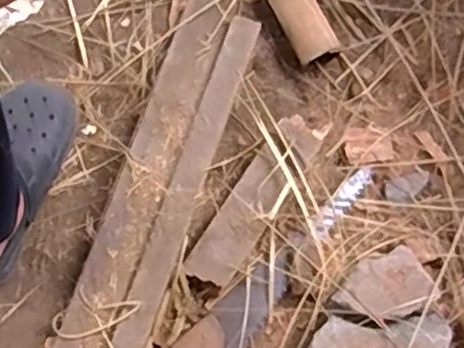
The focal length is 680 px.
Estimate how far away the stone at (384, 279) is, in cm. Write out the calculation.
Endpoints: (331, 307), (426, 270)
Actual size ~ 11.8 cm
Size in the image = sqrt((426 - 331)**2 + (307 - 270)**2) = 102 px
Depth = focal length * actual size / size in the image = 680 * 11.8 / 102 = 78.7 cm
